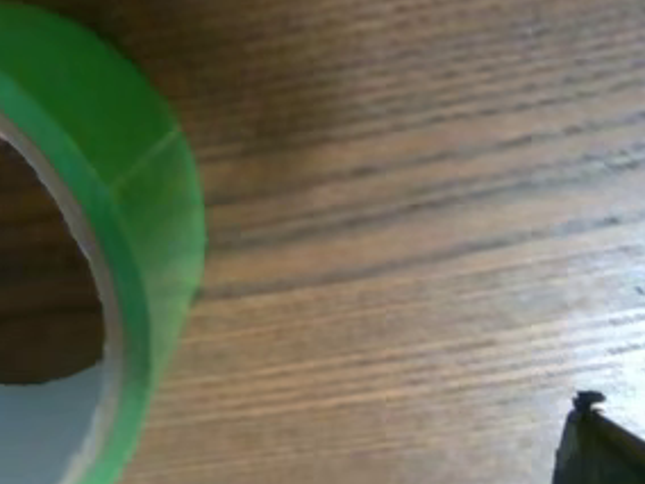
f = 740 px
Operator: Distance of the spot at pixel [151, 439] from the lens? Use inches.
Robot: About 6.4 in from the camera.
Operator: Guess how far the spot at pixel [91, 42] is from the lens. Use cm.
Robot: Around 12.7 cm.
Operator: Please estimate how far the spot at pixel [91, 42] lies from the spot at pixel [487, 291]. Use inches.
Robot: The distance is about 3.5 in.
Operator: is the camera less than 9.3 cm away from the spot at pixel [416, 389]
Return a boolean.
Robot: false
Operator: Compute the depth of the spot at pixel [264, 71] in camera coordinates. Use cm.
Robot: The spot at pixel [264, 71] sits about 13.5 cm away.
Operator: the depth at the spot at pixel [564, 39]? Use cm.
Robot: 13.4 cm, roughly.
